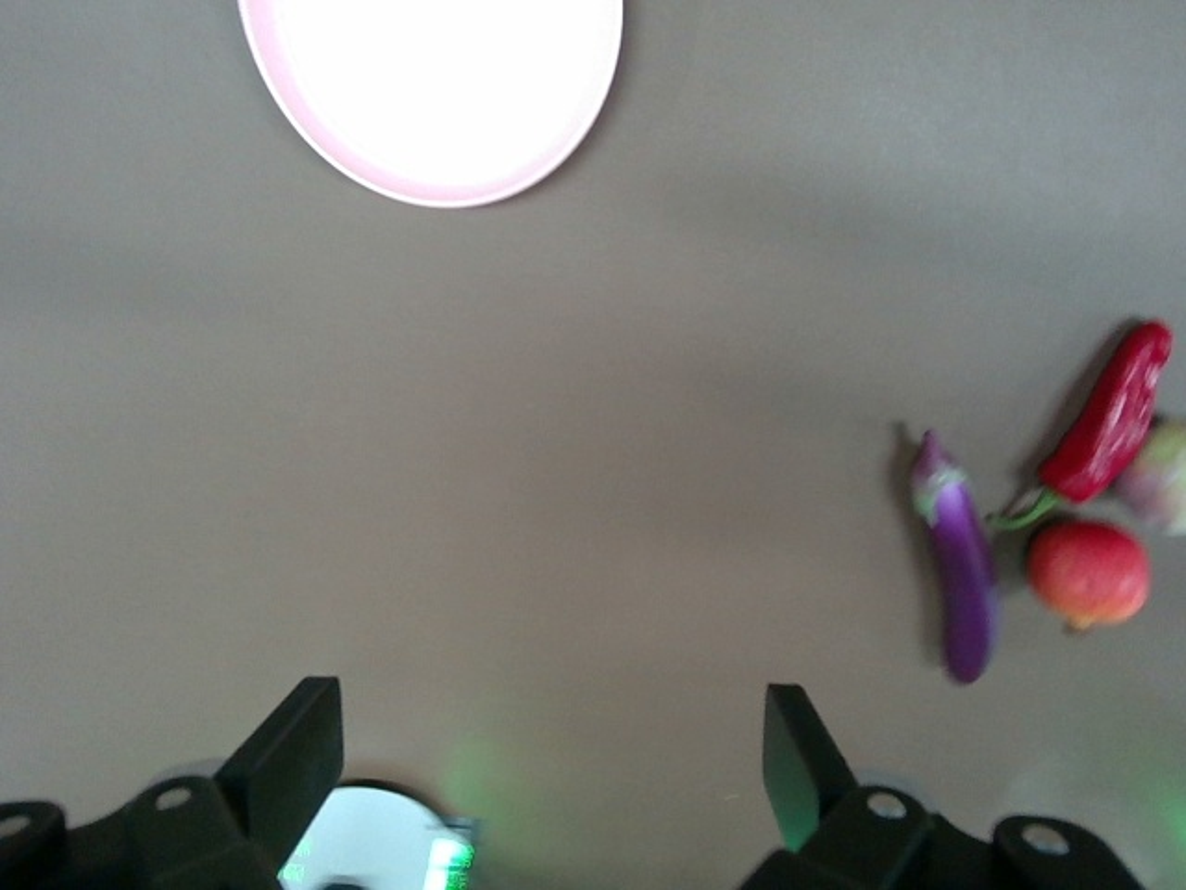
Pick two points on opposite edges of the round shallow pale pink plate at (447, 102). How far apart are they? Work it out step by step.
Actual size ≈ 17.6 cm
Opposite edges: (278, 103), (601, 103)
Size in pixels = 601 - 278 = 323 px
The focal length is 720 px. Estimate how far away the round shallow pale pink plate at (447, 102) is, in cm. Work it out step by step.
Depth = focal length * actual size / size in pixels = 720 * 17.6 / 323 = 39.2 cm
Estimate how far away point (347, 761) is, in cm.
65.1
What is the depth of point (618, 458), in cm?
52.3
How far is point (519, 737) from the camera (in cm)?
64.6
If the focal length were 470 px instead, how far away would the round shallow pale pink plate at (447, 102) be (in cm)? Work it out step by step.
Depth = focal length * actual size / size in pixels = 470 * 17.6 / 323 = 25.6 cm
